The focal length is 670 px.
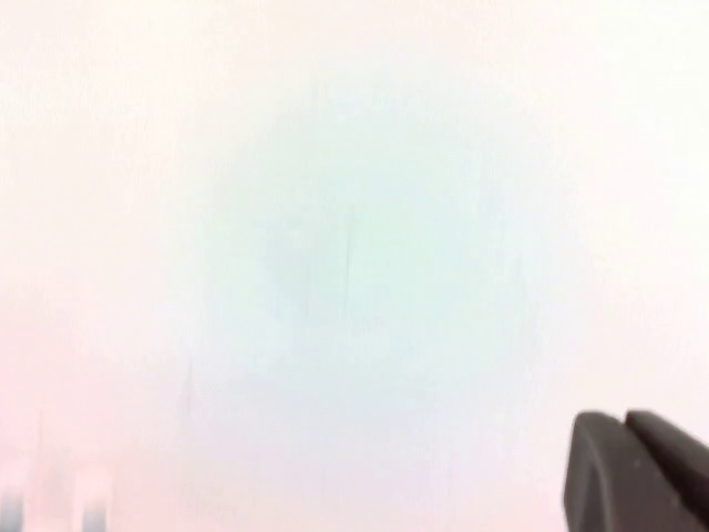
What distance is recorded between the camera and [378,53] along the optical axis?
39.7 centimetres

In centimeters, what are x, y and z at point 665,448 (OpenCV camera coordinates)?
(4.6, 2.5, 9.7)

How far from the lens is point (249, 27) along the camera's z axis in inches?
15.76

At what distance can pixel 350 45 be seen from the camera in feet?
1.305

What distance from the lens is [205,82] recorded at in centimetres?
40.7

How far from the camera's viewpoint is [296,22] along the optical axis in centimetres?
39.8

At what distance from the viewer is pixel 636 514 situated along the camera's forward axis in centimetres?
7.9

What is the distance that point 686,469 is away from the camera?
3.59 inches

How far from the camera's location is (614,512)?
0.266 feet

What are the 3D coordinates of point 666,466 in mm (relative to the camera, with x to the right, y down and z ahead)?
(44, 26, 93)

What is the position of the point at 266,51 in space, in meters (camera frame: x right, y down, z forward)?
(-0.047, -0.133, 0.401)

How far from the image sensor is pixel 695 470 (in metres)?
0.090
